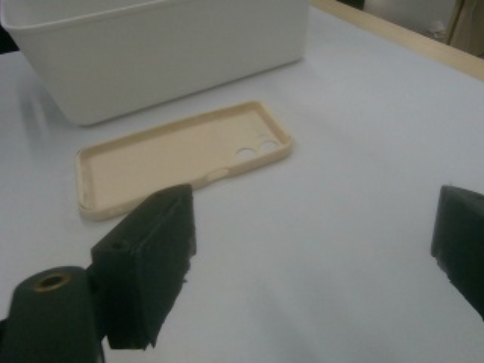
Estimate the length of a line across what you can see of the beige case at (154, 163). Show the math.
Actual span ≈ 16.6 cm
Opposite edges: (79, 189), (277, 123)
Apparent span = √((277 − 79)² + (189 − 123)²) = 209 px
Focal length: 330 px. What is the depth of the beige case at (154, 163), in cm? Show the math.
Depth = focal length × actual span / apparent span = 330 × 16.6 / 209 = 26.2 cm
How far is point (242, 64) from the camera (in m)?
0.348
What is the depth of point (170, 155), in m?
0.275
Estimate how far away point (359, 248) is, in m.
0.211
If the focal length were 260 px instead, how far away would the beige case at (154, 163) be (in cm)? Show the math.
Depth = focal length × actual span / apparent span = 260 × 16.6 / 209 = 20.7 cm
